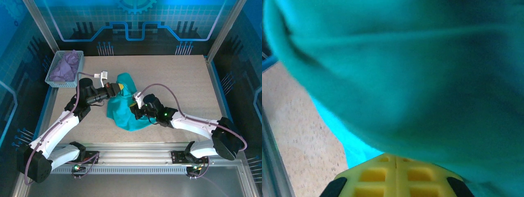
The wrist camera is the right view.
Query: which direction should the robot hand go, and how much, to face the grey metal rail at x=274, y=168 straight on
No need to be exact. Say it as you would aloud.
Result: Left twenty-two centimetres, down seventeen centimetres
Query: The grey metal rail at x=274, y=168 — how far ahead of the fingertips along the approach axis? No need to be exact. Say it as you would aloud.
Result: Fourteen centimetres
